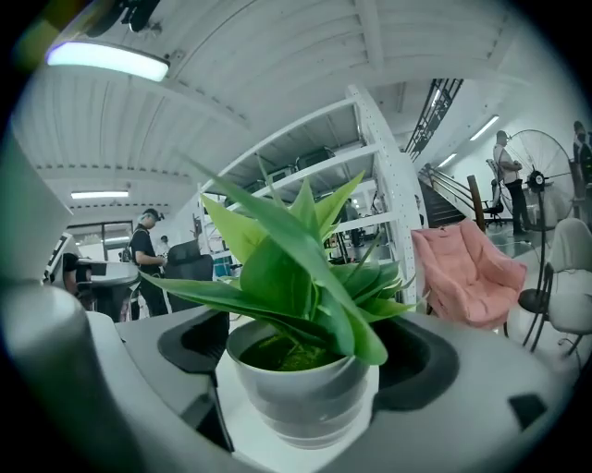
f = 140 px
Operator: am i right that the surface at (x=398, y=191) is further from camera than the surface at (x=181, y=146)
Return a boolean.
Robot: false
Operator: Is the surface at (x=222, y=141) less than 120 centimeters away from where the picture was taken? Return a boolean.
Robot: false
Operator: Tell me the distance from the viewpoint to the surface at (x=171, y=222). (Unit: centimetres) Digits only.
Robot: 367
